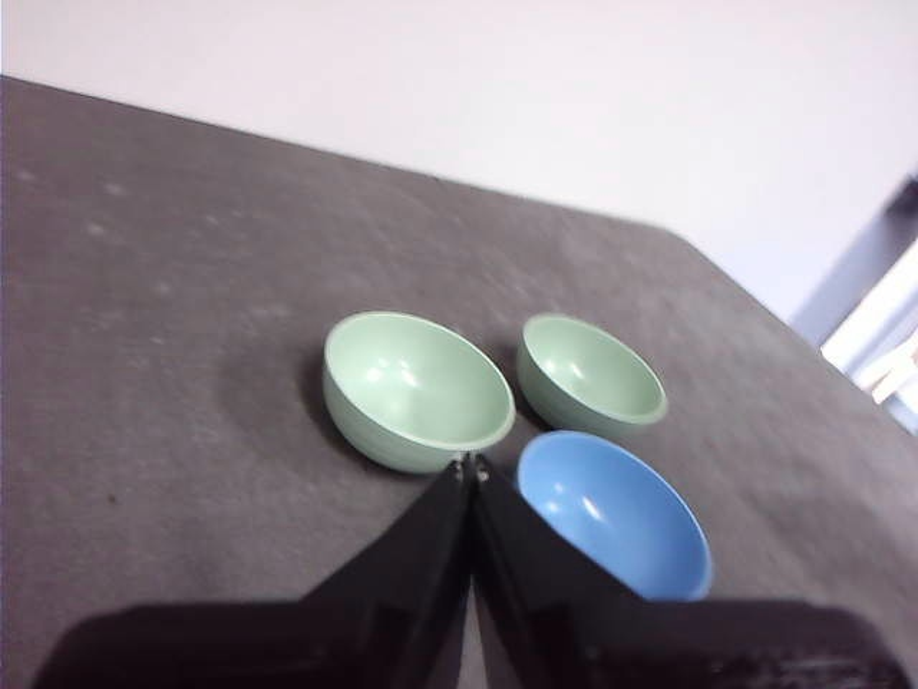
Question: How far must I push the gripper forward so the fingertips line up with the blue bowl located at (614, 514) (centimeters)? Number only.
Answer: 28.5

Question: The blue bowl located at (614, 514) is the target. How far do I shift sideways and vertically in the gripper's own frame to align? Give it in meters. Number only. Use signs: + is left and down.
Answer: (-0.105, 0.208)

